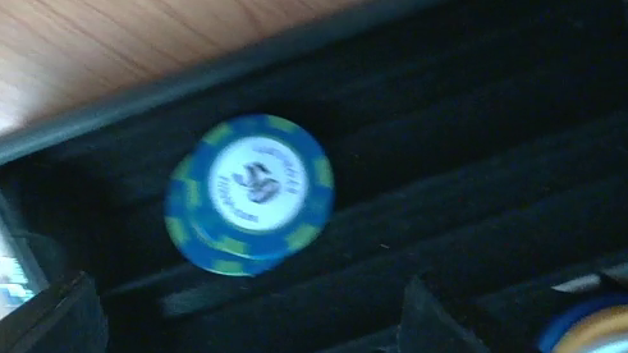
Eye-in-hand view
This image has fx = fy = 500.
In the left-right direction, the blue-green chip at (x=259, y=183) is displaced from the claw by 0.1 in to the right.
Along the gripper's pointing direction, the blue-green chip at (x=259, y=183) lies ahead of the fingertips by 1.8 in.
